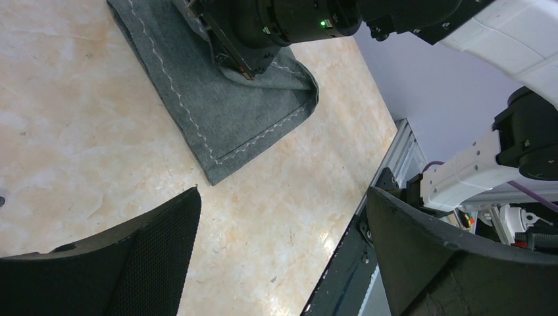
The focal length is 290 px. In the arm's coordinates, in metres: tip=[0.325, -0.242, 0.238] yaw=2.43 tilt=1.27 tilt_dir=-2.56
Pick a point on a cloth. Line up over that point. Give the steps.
Cloth: at (235, 113)
Spot straight below the gripper: (151, 220)
Error right in the image ~ 0.094 m
Error up in the image ~ 0.155 m
Image right, in the arm's axes = (cos(yaw), sin(yaw)) = (cos(2.43), sin(2.43)) = (-0.757, 0.653)
Image up, in the arm's axes = (-sin(yaw), cos(yaw)) = (-0.653, -0.757)
Move = error right * image right + error up * image up = 0.094 * (-0.757, 0.653) + 0.155 * (-0.653, -0.757) = (-0.172, -0.056) m
Target = tip + move = (0.325, -0.242) + (-0.172, -0.056) = (0.153, -0.298) m
Length of the move = sqrt((-0.172)**2 + (-0.056)**2) = 0.181 m
Lined up to begin with (within 0.02 m)? 0.181 >= 0.02, so no
